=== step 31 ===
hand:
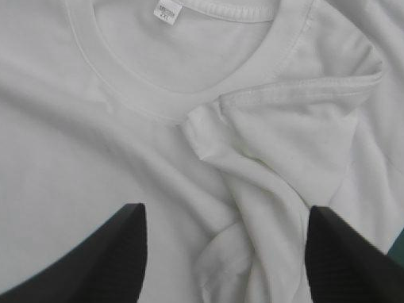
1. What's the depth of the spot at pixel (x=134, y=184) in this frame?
The camera sees the spot at pixel (x=134, y=184) at a depth of 29.2 cm.
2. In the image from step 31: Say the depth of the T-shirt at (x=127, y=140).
The z-distance from the camera to the T-shirt at (x=127, y=140) is 29.0 cm.
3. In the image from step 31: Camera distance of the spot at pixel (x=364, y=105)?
Judging by eye, the spot at pixel (x=364, y=105) is 25.8 cm from the camera.
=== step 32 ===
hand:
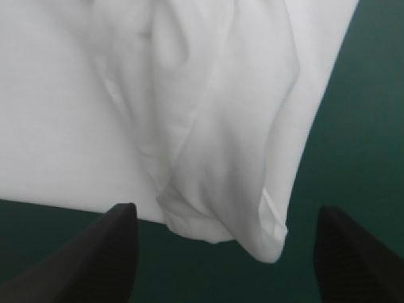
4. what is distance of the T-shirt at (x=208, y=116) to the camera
Relative to the camera, the T-shirt at (x=208, y=116) sits at a depth of 14.6 cm.
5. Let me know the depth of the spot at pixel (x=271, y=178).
The camera is separated from the spot at pixel (x=271, y=178) by 19.2 cm.
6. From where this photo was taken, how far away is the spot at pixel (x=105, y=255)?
Relative to the camera, the spot at pixel (x=105, y=255) sits at a depth of 9.6 cm.
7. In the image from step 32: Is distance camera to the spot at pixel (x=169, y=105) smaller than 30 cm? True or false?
true
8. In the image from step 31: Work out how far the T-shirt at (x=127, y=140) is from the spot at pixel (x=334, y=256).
Measured in 3D, the distance from the T-shirt at (x=127, y=140) to the spot at pixel (x=334, y=256) is 21.4 cm.
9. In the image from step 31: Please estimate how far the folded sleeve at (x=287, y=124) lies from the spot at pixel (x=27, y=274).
The Euclidean distance from the folded sleeve at (x=287, y=124) to the spot at pixel (x=27, y=274) measures 22.5 cm.
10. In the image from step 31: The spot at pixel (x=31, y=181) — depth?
The distance from the camera to the spot at pixel (x=31, y=181) comes out to 30.6 cm.
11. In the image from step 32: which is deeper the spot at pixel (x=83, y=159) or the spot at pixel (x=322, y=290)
Between the spot at pixel (x=83, y=159) and the spot at pixel (x=322, y=290), the more distant from the lens is the spot at pixel (x=83, y=159).
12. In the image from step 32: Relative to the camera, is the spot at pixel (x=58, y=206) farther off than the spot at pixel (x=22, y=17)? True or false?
true
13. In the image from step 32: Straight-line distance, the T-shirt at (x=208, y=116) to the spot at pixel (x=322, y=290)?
The 3D distance between the T-shirt at (x=208, y=116) and the spot at pixel (x=322, y=290) comes to 7.0 cm.
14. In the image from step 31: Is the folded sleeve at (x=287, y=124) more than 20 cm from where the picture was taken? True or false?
true
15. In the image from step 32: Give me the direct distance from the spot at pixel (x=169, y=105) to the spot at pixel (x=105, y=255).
The straight-line distance between the spot at pixel (x=169, y=105) and the spot at pixel (x=105, y=255) is 6.5 cm.
